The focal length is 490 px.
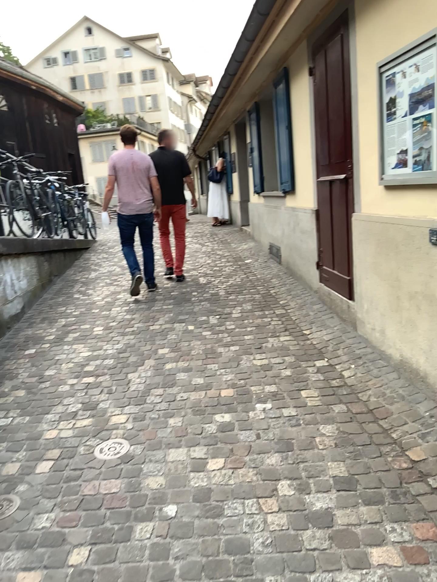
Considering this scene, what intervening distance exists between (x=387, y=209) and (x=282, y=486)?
176cm

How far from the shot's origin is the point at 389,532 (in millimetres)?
1896

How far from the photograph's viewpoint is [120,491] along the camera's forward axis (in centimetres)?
225

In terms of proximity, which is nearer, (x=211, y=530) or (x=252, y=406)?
(x=211, y=530)

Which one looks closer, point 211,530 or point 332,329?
point 211,530

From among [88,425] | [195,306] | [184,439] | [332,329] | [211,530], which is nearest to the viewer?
[211,530]

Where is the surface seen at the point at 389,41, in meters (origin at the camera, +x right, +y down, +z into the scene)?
(0.97, -1.43, 2.78)

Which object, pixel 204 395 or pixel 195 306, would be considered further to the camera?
pixel 195 306

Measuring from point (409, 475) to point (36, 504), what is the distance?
1702 mm

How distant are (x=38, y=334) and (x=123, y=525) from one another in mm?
2824

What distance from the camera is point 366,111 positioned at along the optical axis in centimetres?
317

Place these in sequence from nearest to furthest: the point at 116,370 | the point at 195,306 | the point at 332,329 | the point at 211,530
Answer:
the point at 211,530
the point at 116,370
the point at 332,329
the point at 195,306

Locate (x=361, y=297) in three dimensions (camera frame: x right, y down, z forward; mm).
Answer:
(1057, 63, 3600)

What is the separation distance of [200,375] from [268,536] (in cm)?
156

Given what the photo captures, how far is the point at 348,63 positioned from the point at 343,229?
1178 millimetres

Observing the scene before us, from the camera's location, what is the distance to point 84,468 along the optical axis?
2441 millimetres

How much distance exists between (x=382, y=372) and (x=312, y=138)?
7.97 feet

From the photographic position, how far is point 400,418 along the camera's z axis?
8.60 ft

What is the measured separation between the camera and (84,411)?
3008 millimetres

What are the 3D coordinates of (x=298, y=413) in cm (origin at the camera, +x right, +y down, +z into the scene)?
(45, 72, 279)

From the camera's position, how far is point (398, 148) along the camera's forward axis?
276 centimetres

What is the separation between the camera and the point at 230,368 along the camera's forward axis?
11.4 feet

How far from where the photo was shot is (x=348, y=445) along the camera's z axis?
2.45 meters
